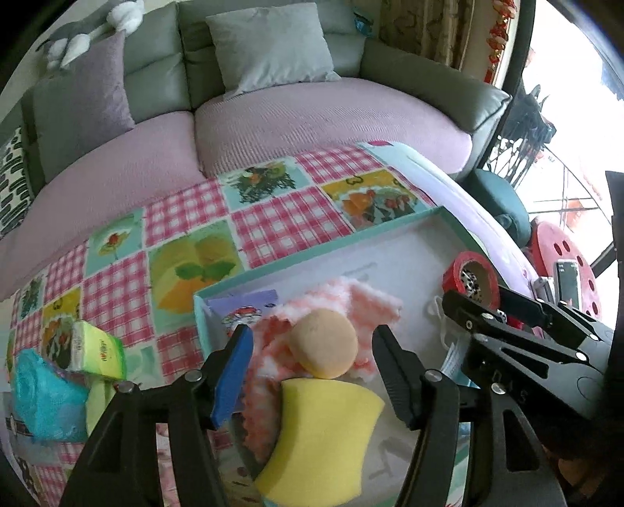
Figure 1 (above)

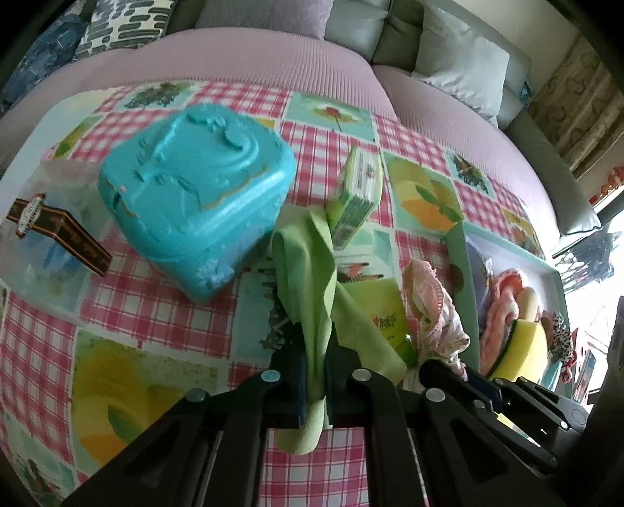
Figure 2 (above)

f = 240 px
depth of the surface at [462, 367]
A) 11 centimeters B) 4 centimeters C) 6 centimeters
A)

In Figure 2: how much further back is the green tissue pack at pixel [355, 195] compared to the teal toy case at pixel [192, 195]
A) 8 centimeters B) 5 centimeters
B)

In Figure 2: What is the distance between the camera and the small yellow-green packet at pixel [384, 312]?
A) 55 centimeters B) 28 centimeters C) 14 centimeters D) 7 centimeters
C)

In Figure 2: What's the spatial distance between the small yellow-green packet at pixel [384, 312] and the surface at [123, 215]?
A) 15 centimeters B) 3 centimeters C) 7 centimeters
A)

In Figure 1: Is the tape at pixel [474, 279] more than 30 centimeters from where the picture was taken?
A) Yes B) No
B)

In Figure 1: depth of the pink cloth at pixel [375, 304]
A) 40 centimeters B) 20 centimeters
B)

